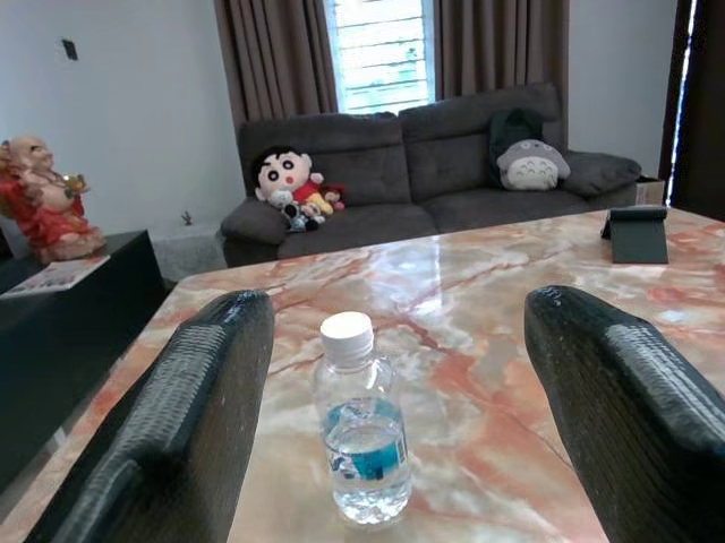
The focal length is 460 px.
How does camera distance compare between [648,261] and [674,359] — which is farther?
[648,261]

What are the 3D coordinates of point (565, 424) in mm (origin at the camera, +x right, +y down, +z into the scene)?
(39, 30, 87)

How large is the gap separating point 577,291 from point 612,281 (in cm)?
55.1

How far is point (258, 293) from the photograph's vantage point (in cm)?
9.6

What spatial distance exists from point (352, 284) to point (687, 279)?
1.387ft

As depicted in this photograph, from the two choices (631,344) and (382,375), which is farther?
(382,375)

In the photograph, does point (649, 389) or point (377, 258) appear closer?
point (649, 389)

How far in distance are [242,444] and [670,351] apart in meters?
0.069

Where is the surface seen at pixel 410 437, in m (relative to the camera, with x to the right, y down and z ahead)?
(0.037, 0.133, 0.363)

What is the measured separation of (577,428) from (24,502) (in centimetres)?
43.1

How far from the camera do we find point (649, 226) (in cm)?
62.7

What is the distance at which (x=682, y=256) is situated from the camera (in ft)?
2.020

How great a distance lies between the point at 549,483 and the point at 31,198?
1741 millimetres

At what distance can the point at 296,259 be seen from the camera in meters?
0.807

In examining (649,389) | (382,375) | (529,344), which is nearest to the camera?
(649,389)

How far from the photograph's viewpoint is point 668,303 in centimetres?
50.0

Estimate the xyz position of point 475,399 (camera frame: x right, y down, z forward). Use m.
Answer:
(0.096, 0.112, 0.395)

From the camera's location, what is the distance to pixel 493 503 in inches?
11.68

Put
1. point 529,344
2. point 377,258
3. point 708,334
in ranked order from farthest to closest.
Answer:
point 377,258 → point 708,334 → point 529,344

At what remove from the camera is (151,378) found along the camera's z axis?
6.4cm

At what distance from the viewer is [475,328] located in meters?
0.507

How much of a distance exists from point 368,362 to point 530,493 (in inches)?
5.81

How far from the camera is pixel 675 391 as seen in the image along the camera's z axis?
2.33 inches
